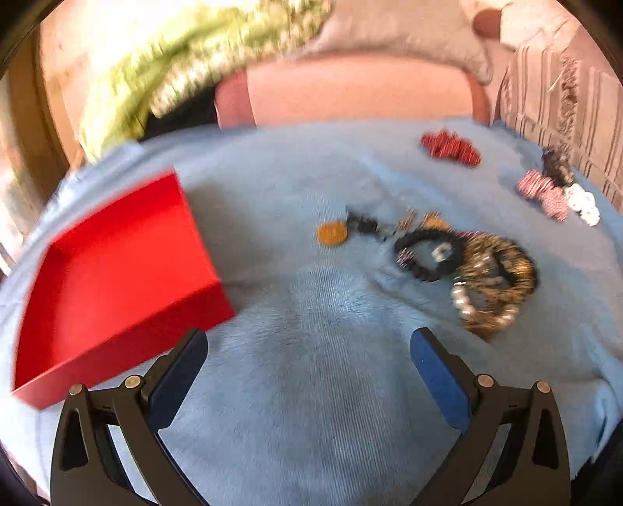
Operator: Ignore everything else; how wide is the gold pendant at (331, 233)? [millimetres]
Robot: 26
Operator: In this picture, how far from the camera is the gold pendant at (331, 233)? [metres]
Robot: 0.196
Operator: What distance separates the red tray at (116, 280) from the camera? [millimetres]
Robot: 173
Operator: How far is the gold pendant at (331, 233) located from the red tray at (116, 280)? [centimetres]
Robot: 20.8
